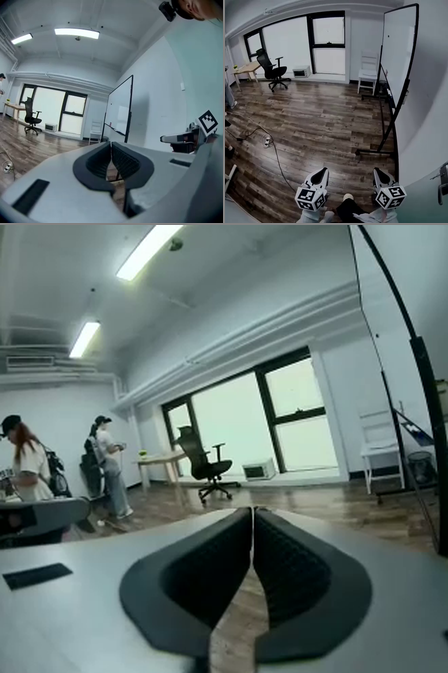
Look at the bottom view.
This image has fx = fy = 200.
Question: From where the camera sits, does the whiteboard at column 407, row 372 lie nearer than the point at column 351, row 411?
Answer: yes

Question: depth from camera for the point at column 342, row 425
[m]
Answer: 2.15

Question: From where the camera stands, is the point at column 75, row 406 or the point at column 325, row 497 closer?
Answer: point at column 325, row 497

